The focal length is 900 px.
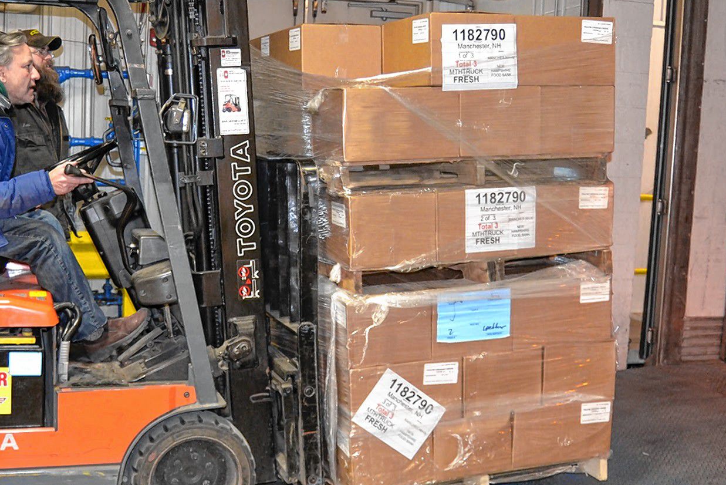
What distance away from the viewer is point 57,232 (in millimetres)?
4364

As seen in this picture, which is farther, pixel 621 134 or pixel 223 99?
pixel 621 134

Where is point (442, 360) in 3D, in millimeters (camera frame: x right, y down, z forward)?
(386, 571, 4376)

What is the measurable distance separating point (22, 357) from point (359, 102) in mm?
1908

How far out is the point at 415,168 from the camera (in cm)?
477

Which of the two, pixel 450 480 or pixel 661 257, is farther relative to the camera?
pixel 661 257

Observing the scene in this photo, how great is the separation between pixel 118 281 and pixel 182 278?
51 cm

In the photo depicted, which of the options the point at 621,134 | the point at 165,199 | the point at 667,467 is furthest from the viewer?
the point at 621,134

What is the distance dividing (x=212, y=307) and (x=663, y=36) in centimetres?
494

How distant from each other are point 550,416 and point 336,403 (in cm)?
111

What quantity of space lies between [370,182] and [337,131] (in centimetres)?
31

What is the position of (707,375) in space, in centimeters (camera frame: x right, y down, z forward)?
(280, 108, 740)

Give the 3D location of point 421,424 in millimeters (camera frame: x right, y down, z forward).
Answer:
(281, 877, 4336)

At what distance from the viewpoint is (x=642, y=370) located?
7488 mm

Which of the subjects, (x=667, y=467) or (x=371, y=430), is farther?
(x=667, y=467)

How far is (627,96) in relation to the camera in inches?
281

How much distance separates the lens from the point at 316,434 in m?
4.44

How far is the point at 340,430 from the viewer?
4.36 m

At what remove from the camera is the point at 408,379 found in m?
4.31

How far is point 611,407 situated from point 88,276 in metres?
4.73

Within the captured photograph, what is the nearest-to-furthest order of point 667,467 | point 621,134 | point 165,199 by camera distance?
point 165,199 < point 667,467 < point 621,134

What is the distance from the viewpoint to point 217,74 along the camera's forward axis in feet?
14.0

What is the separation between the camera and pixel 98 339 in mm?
4650
